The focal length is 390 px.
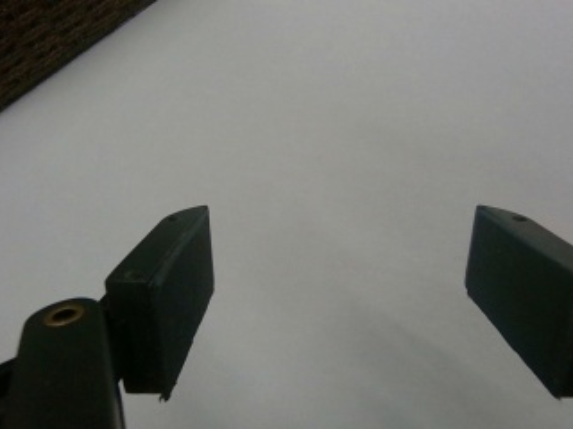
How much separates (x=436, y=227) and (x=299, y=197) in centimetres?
6.7

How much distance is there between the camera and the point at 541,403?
126 mm

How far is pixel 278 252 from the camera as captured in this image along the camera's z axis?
18.3 centimetres

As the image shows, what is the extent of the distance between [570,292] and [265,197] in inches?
5.94

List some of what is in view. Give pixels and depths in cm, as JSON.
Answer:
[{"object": "basket", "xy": [4, 54], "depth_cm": 29.4}, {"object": "table", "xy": [353, 115], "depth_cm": 21.7}]

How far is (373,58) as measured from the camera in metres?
0.238

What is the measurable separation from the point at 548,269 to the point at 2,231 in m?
0.275

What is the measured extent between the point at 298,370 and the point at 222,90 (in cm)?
18.4

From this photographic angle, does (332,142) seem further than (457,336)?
Yes

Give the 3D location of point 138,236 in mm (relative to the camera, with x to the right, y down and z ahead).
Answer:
(-78, 12, 209)

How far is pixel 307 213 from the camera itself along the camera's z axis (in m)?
0.190

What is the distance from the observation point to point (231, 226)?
0.198 m

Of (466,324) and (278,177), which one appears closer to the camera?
(466,324)

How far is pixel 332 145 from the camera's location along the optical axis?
8.25 inches

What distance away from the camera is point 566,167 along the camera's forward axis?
0.168 metres

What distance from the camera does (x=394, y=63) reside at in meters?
0.231

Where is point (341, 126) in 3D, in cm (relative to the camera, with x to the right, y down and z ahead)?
(3.1, -4.9, 21.5)

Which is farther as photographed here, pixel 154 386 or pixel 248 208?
pixel 248 208
